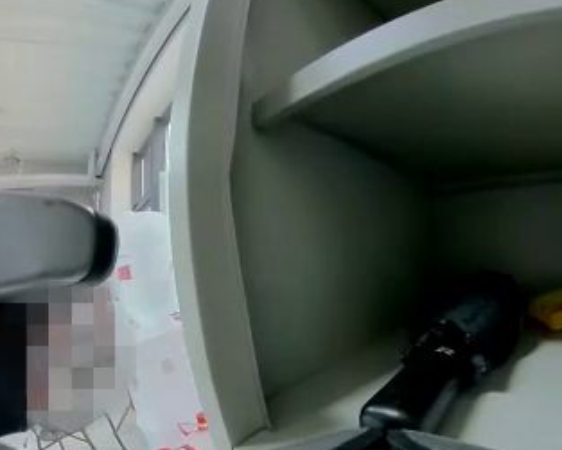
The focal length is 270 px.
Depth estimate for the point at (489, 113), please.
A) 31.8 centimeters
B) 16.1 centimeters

B) 16.1 centimeters

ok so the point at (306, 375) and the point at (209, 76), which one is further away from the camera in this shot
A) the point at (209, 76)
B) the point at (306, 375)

B) the point at (306, 375)

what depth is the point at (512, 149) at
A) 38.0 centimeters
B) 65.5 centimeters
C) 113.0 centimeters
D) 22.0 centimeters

D) 22.0 centimeters

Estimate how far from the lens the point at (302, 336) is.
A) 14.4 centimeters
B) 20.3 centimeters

B) 20.3 centimeters

